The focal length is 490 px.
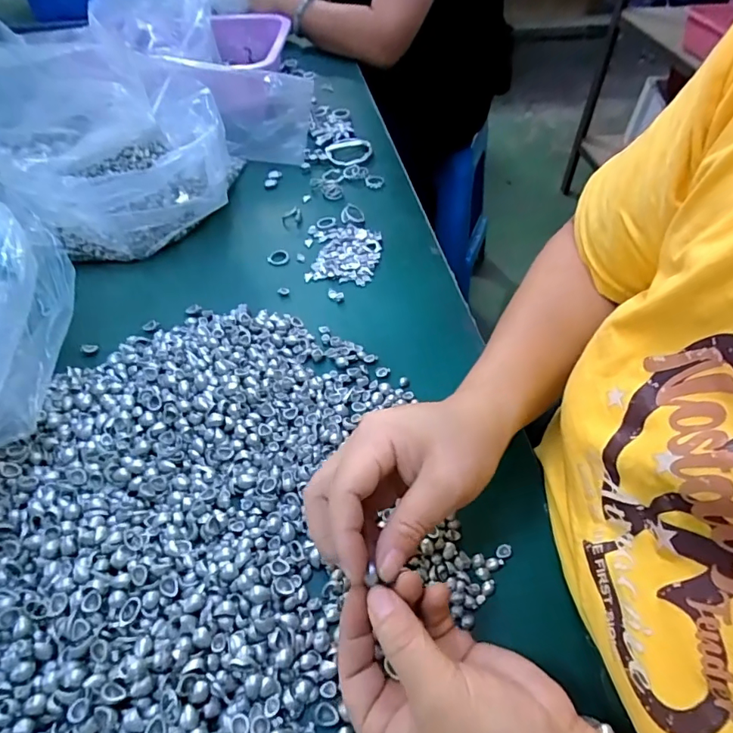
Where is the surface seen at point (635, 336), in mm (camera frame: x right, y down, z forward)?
(128, -14, 232)

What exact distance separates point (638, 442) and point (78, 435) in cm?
36.6

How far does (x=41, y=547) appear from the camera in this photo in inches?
11.89

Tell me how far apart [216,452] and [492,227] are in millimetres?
1488

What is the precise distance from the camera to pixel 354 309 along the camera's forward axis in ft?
1.502

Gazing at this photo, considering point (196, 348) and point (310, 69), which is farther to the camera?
point (310, 69)

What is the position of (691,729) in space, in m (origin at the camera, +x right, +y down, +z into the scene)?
(0.116, 0.130, 0.170)

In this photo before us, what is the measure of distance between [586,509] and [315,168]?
0.522 meters

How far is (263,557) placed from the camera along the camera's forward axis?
303 millimetres

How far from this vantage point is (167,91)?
544mm

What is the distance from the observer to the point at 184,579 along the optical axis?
0.975 feet

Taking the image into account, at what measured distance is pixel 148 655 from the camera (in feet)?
0.861

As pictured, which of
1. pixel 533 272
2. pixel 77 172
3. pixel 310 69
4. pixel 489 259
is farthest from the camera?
pixel 489 259

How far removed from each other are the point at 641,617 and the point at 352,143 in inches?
23.95

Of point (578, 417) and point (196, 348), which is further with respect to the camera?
point (196, 348)

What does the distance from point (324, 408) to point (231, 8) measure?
71.7cm

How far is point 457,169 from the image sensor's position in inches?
44.92

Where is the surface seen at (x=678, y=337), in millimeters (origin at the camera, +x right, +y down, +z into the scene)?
(137, -13, 213)

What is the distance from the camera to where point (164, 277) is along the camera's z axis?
0.490 meters

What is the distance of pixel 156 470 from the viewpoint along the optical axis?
0.343 metres

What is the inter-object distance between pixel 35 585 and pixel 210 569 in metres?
0.106

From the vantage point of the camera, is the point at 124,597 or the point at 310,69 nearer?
the point at 124,597

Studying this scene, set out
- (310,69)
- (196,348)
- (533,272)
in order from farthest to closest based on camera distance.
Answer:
(310,69) → (196,348) → (533,272)
